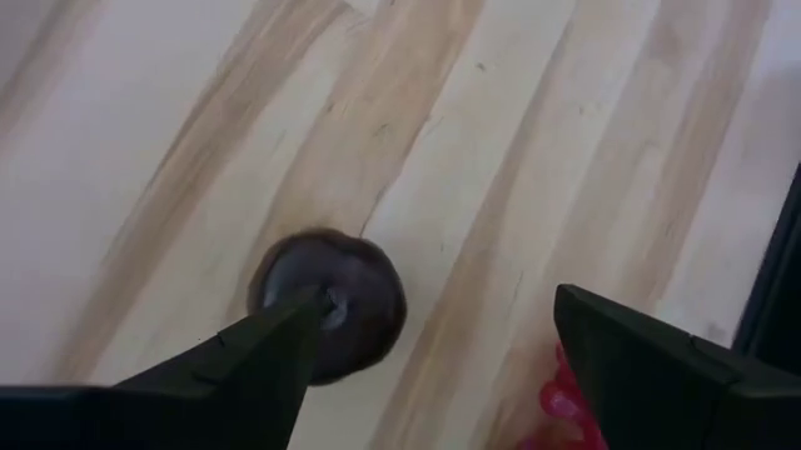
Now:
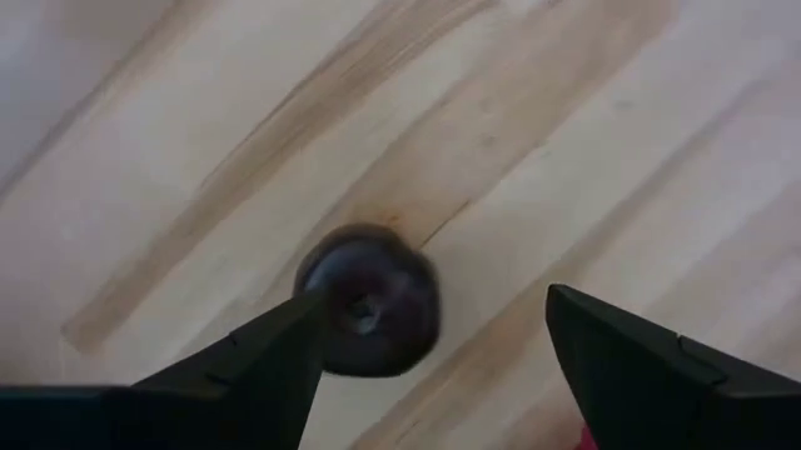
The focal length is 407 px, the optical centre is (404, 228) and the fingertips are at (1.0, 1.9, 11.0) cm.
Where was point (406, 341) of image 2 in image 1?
[377, 325]
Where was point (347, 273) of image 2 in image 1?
[303, 269]
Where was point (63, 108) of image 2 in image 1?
out of view
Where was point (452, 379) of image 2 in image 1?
[431, 356]
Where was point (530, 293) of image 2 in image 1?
[464, 256]
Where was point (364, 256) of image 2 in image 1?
[312, 254]
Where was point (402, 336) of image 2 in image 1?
[373, 322]
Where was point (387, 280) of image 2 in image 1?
[341, 270]
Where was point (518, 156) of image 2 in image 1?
[413, 134]
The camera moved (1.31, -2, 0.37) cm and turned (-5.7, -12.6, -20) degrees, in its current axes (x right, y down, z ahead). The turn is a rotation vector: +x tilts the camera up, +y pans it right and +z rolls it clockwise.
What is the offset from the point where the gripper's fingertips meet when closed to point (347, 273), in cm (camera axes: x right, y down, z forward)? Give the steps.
Match in image 1: (303, 269)
Lens distortion: small
With the camera's turn undone = (303, 269) rotated by (5.7, 12.6, 20) degrees = (392, 208)
Parallax in y = 208 - 273 = -65 px
Pixels from centre = 208 - 228 = -20 px
Depth = (focal length · move down - pixels from centre · move ahead) / parallax = (407 · (-2) - (-20) · 0.37) / (-65) = (-814 - (-7.4)) / (-65) = -806.6 / (-65) = 12.4 cm
Right of the camera = (x - centre x) · depth / focal length = (347 - 404) · 12.4 / 407 = -1.7 cm
Down from the camera = (y - centre y) · depth / focal length = (273 - 228) · 12.4 / 407 = 1.4 cm
From the fingertips = (right, down, depth) - fingertips = (-1.7, 1.4, 12.4) - (1.0, 1.9, 11.0) = (-2.7, -0.5, 1.4) cm
Would the fingertips close on that exact spot? no
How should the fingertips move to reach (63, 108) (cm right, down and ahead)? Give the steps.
Match in image 1: out of view, so can't triangulate
Depth ≈ 16.4 cm
Right of the camera ≈ -13.9 cm
Down from the camera ≈ -4.9 cm
From the fingertips = (right, down, depth) - fingertips = (-13.9, -4.9, 16.4) - (1.0, 1.9, 11.0) = (-14.9, -6.8, 5.4) cm
Would the fingertips close on that exact spot? no
